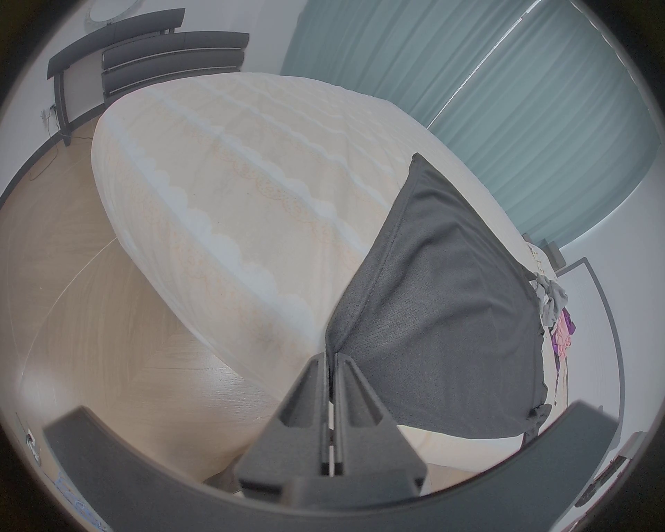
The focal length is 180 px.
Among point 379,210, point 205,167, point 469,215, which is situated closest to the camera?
point 205,167

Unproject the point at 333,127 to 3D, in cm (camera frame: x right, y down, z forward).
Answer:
(0.3, -21.5, 23.8)

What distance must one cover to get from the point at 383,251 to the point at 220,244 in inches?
4.66

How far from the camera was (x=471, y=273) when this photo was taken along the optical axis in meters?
0.198

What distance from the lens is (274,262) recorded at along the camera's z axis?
10.8 cm

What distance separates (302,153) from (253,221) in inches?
4.16

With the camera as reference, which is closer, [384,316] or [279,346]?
[279,346]

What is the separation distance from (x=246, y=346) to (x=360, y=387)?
0.246 ft

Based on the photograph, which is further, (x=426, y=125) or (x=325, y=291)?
(x=426, y=125)

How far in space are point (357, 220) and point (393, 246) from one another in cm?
3.9

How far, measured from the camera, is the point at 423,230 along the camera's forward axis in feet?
0.605

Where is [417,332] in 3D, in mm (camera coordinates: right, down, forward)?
(66, 51, 125)

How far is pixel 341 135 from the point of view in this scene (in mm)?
232

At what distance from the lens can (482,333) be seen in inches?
6.33

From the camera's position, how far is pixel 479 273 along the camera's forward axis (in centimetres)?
21.0

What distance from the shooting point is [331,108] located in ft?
0.979

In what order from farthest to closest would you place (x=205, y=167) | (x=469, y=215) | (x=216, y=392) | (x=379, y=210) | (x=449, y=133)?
(x=449, y=133), (x=216, y=392), (x=469, y=215), (x=379, y=210), (x=205, y=167)

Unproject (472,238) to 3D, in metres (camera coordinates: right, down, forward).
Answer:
(0.235, -0.045, 0.250)

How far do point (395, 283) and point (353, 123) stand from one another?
1.086 feet

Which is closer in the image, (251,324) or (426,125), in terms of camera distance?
(251,324)

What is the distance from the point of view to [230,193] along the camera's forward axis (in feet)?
0.374

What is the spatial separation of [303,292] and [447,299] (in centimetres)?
13.6

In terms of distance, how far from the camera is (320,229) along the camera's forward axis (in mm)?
132
